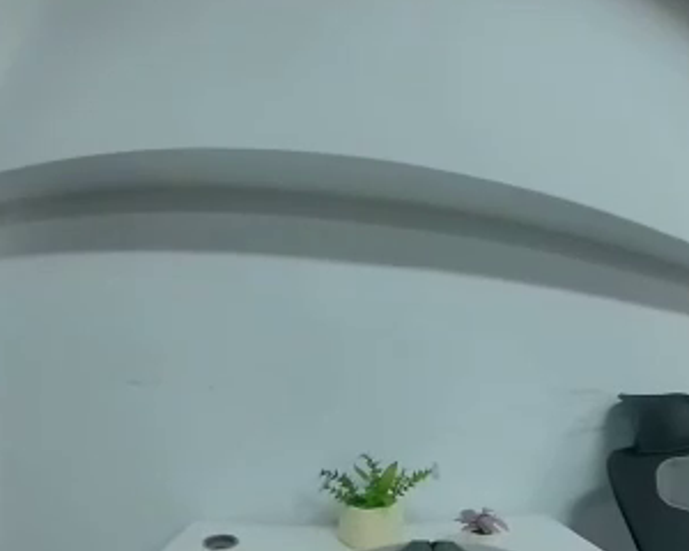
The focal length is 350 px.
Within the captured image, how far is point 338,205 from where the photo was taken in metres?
0.82

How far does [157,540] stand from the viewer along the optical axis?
1.963 ft

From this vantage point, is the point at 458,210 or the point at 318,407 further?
the point at 458,210

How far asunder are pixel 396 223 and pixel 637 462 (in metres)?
0.79

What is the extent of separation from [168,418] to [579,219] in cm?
103.3

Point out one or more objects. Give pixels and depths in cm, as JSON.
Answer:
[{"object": "plain white wall", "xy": [384, 88], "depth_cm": 73.3}]

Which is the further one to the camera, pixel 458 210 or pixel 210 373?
pixel 458 210

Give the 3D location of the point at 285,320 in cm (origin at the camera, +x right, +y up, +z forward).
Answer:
(-12.4, -9.1, 74.4)

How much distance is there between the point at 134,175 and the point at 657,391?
4.818ft

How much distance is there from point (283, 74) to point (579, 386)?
999 millimetres

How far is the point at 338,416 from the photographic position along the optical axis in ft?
2.25

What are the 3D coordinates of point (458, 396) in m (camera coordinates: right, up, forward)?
(0.247, -0.262, 0.701)

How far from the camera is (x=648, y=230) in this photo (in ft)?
2.26

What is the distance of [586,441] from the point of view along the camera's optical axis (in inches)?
26.20

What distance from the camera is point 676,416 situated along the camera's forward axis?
571 millimetres

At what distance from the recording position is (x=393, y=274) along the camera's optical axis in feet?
2.56

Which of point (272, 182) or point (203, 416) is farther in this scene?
point (272, 182)

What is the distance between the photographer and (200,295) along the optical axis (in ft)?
2.49
